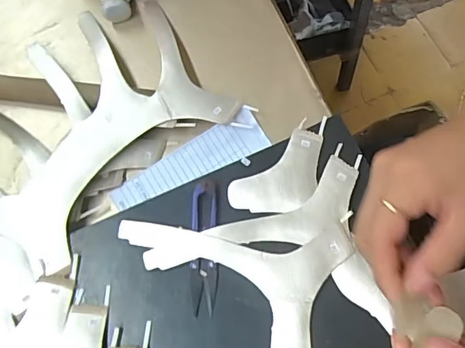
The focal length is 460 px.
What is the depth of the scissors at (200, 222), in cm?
36.1
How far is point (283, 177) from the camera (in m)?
0.39
